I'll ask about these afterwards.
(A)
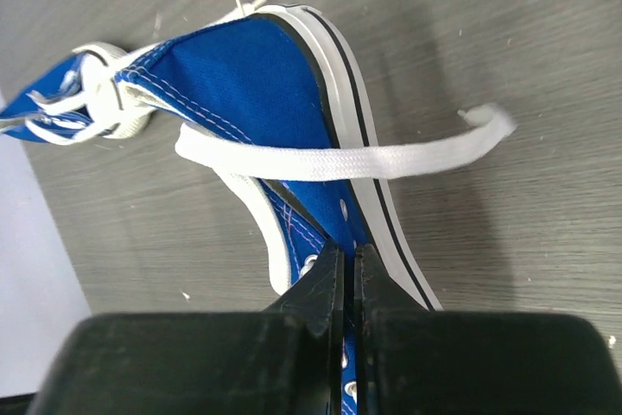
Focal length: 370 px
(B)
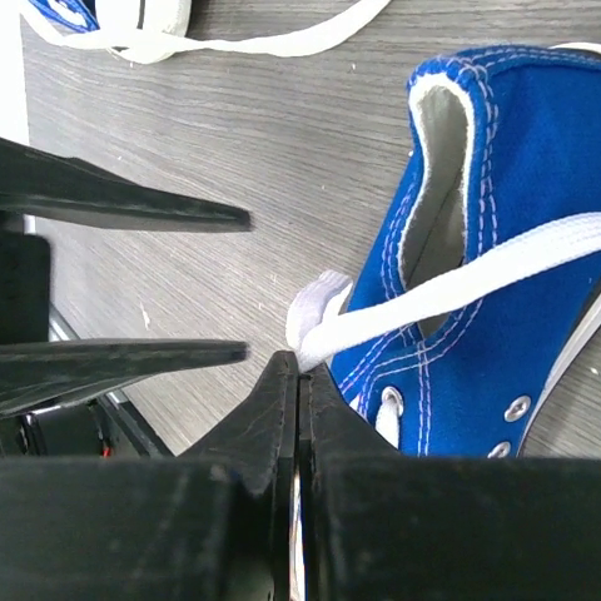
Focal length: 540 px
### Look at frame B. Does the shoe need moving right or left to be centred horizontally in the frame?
left

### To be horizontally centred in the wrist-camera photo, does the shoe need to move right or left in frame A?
right

